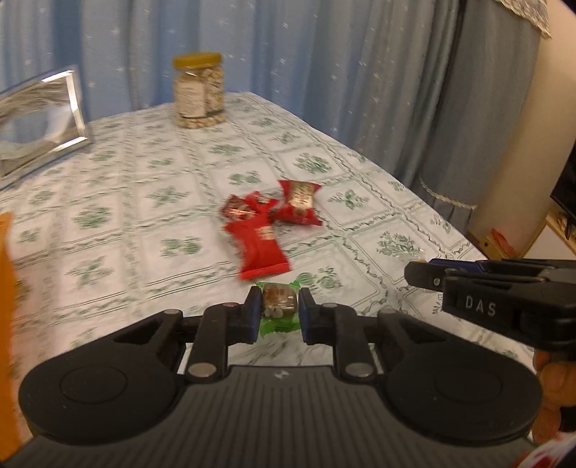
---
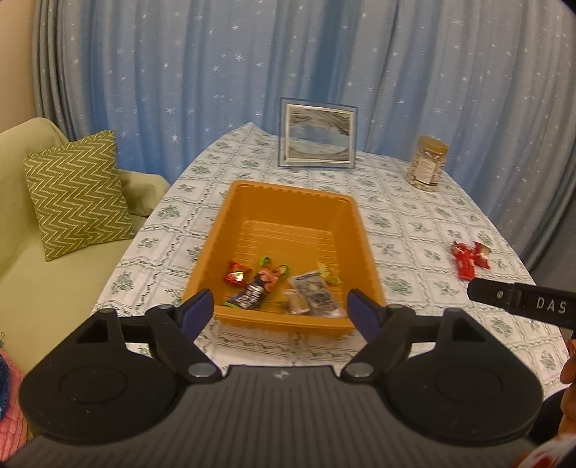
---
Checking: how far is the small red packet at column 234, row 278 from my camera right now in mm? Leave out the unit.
340
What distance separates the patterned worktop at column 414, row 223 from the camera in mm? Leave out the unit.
541
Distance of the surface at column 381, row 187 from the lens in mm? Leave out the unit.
661
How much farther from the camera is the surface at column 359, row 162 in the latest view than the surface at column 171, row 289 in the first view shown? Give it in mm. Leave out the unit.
576
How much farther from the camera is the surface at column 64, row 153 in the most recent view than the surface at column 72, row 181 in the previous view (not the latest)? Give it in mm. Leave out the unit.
374
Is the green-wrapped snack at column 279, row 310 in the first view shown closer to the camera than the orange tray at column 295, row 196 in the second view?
yes
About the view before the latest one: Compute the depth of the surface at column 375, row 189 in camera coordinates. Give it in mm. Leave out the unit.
346
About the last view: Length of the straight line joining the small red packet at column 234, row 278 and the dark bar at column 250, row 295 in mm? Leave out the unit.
36
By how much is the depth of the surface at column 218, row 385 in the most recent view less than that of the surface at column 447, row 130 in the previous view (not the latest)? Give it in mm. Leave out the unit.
916
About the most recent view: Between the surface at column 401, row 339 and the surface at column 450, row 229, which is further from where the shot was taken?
surface at column 450, row 229
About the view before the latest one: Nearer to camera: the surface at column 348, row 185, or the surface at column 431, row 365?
surface at column 431, row 365
